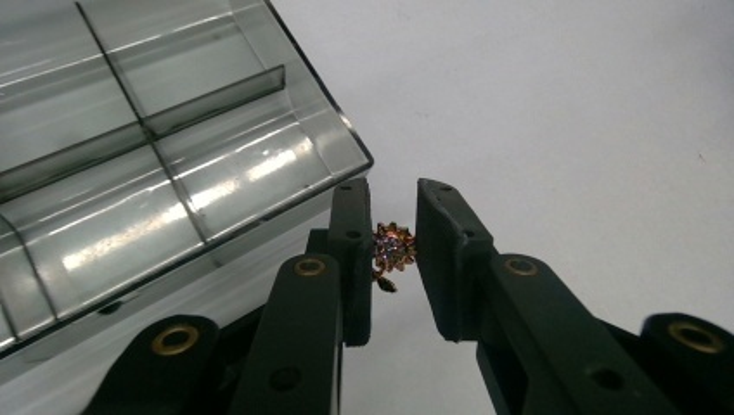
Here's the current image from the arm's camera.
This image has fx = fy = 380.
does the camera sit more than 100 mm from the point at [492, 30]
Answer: Yep.
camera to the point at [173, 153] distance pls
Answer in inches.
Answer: About 6.3 in.
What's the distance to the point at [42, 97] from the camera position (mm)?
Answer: About 157 mm.
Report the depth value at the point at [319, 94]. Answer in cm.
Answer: About 13.9 cm.
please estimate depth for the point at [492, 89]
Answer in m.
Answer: About 0.208 m.
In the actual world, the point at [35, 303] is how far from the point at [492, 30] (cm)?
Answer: About 25.5 cm.
